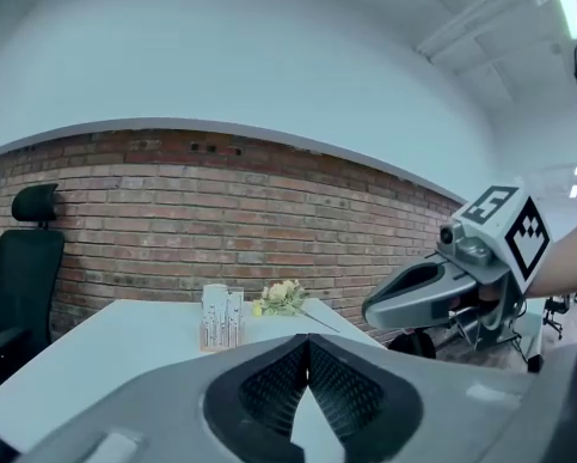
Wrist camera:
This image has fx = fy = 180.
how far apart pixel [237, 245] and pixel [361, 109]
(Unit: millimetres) A string stretched from pixel [237, 245] to pixel [361, 109] would measure 921 millimetres.
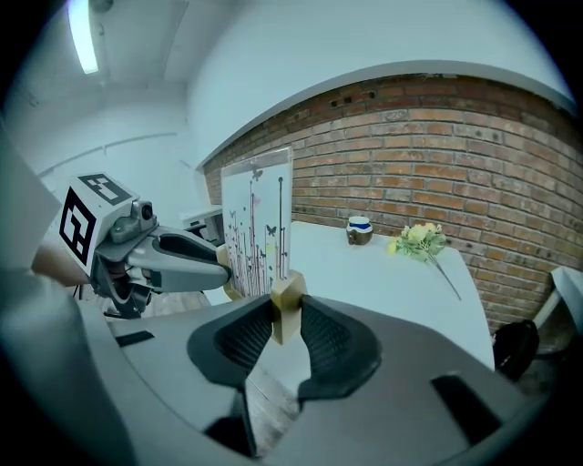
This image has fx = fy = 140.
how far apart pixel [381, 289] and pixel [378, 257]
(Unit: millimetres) A string stretched from pixel [381, 289] to pixel [378, 257] would measure 147 millimetres.
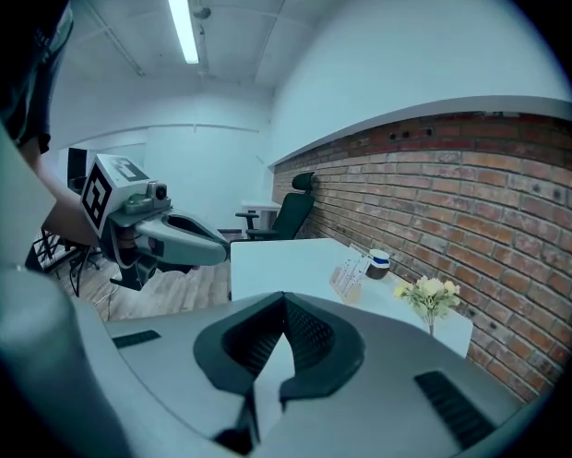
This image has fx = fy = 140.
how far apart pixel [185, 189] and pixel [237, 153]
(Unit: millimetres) A string stretched from pixel [185, 189] to pixel [237, 153] would measure 1216 millimetres.
